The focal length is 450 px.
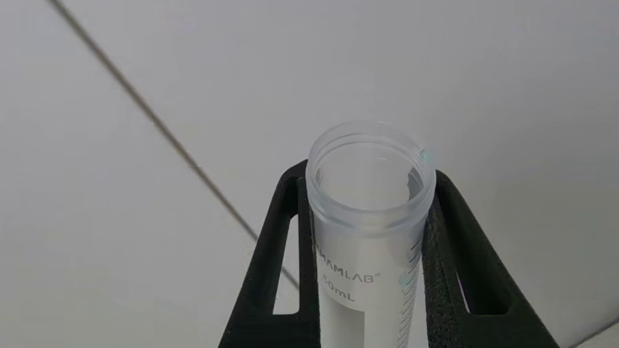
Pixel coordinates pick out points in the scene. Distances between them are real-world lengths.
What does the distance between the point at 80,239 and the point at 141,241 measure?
4.2 centimetres

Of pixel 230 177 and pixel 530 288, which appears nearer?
pixel 230 177

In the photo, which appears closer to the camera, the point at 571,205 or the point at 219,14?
the point at 219,14

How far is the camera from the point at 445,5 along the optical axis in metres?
0.29

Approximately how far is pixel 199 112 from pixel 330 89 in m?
0.09

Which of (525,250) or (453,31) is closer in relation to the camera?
(453,31)

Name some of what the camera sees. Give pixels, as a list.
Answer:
- clear test tube (365, 242)

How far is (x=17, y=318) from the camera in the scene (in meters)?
0.34

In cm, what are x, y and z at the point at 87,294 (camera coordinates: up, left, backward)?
(-9.2, 16.8, -34.0)

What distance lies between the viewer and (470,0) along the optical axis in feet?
0.96

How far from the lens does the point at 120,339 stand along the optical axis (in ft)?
1.18

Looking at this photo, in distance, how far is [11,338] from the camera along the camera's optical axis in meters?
0.35

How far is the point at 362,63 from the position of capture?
298mm

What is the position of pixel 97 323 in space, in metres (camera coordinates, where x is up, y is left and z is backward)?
(-0.118, 0.167, -0.351)

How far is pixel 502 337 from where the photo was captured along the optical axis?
0.07 metres

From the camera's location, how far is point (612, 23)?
1.013 feet

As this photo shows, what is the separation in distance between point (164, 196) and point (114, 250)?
0.06 m

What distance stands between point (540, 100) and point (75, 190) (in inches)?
13.24
